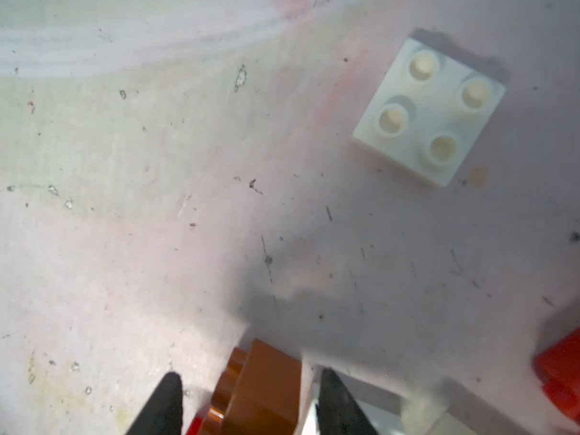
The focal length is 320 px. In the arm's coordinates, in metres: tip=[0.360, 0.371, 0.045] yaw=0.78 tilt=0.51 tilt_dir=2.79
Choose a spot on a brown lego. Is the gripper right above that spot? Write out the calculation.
Brown lego: pixel (252, 420)
Spot straight below the gripper: (241, 386)
Gap right in the picture ~ 0.004 m
Gap up in the picture ~ -0.007 m
Picture right, in the arm's axes = (cos(yaw), sin(yaw)) = (cos(0.78), sin(0.78)) = (0.711, 0.703)
Picture up, in the arm's axes = (-sin(yaw), cos(yaw)) = (-0.703, 0.711)
Move = gap right * picture right + gap up * picture up = 0.004 * (0.711, 0.703) + (-0.007) * (-0.703, 0.711) = (0.008, -0.002) m
New position = tip + move = (0.360, 0.371) + (0.008, -0.002) = (0.368, 0.369) m
Distance to move = sqrt(0.008**2 + (-0.002)**2) = 0.008 m
Lined up (within 0.02 m)? 0.008 < 0.02, so yes
